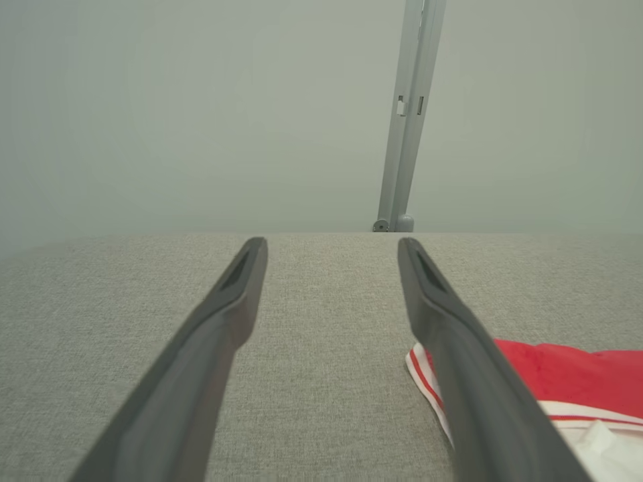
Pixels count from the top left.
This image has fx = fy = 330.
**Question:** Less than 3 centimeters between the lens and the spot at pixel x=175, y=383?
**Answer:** No.

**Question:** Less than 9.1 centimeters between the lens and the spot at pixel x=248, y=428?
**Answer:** No.

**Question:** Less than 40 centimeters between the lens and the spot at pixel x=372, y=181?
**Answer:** No.

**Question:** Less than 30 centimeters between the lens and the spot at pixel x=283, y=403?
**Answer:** Yes.

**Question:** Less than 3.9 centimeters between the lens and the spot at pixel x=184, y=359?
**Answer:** No.

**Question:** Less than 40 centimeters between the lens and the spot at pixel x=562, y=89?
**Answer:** No.

